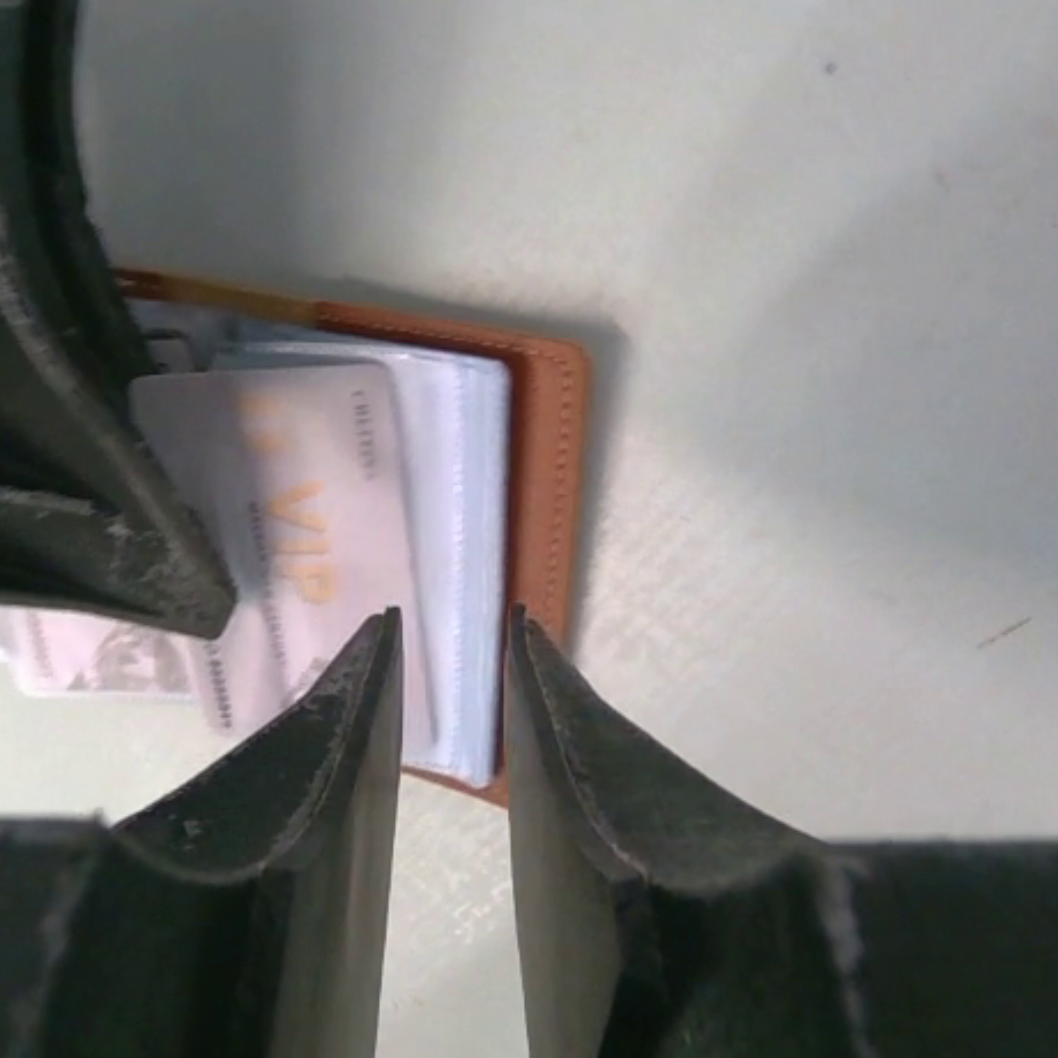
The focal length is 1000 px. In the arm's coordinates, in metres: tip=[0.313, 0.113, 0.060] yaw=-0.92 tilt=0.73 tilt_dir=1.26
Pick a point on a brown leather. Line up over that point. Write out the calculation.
Brown leather: at (543, 362)
Spot straight below the gripper: (564, 543)
Offset right in the picture ≈ -0.005 m
Offset up in the picture ≈ 0.035 m
Picture right, in the arm's axes = (cos(yaw), sin(yaw)) = (cos(-0.92), sin(-0.92)) = (0.606, -0.796)
Picture up, in the arm's axes = (-sin(yaw), cos(yaw)) = (0.796, 0.606)
Move = offset right × picture right + offset up × picture up = -0.005 × (0.606, -0.796) + 0.035 × (0.796, 0.606) = (0.025, 0.025) m
New position = tip + move = (0.313, 0.113) + (0.025, 0.025) = (0.338, 0.138) m
Distance to move = √(0.025² + 0.025²) = 0.035 m
Lined up before moving (within 0.02 m)? 0.035 ≥ 0.02, so no
